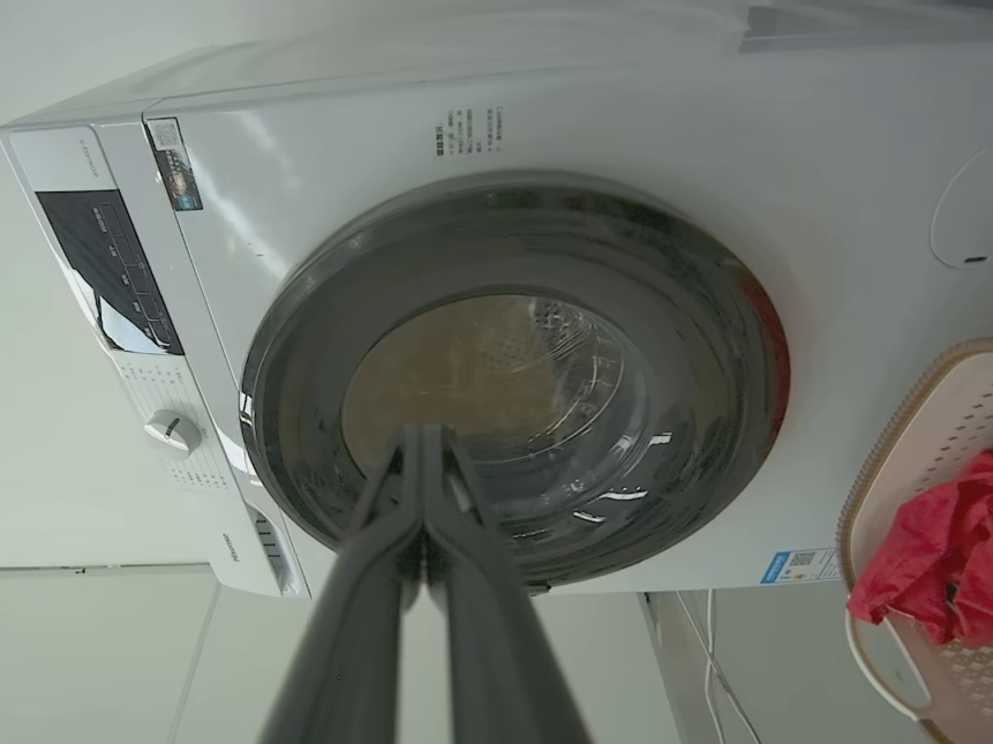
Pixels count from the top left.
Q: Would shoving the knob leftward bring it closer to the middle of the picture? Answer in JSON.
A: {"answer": "no"}
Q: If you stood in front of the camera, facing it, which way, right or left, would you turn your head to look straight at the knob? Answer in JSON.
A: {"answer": "right"}
